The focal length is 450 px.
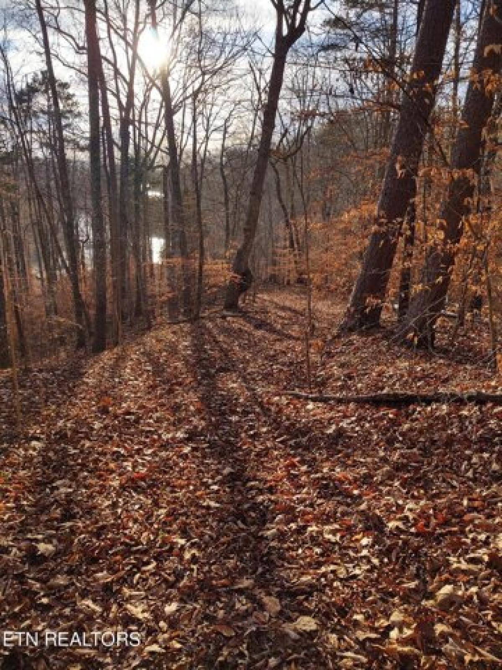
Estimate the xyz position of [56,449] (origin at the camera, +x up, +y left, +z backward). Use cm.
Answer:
(-130, 220, -510)

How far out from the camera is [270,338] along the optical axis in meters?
10.4

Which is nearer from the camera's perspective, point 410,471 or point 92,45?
point 410,471

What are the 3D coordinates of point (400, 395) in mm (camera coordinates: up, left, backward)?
(-691, -1727, -5184)

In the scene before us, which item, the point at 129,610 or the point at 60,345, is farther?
the point at 60,345

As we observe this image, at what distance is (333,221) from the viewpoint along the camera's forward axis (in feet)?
48.7

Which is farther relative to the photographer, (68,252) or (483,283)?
(68,252)

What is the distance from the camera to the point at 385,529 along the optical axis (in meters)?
3.48

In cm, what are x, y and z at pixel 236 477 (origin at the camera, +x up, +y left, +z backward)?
(-142, 14, -452)

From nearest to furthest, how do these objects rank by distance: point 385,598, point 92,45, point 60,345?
point 385,598 < point 92,45 < point 60,345

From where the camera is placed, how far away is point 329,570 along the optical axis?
3164 mm

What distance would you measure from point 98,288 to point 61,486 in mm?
7726

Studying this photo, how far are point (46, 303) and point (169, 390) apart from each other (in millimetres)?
15151

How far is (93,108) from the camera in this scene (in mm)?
10352

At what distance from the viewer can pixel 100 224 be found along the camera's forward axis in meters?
10.8

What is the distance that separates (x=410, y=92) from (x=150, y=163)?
17038 mm

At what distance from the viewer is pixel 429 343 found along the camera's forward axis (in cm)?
661

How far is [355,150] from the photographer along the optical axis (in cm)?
1202

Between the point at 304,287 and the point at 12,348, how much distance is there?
19091mm

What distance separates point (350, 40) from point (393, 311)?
7.04m

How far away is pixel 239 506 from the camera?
4.03m

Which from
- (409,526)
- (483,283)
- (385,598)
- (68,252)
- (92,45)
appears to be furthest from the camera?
(68,252)

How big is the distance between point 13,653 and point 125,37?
56.7 feet
